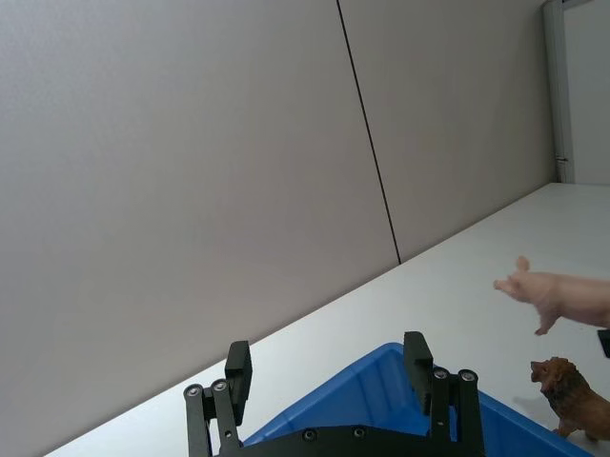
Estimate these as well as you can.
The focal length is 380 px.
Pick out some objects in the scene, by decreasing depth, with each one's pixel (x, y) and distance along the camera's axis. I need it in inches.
- blue plastic bin: [374, 390]; 13.5 in
- brown lion figurine: [568, 393]; 10.7 in

